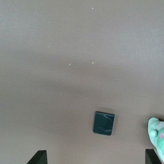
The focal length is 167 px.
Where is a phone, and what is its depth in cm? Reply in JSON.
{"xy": [103, 123], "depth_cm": 62.5}
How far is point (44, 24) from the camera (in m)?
0.576
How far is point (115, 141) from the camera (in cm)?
64.9
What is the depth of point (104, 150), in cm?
66.2
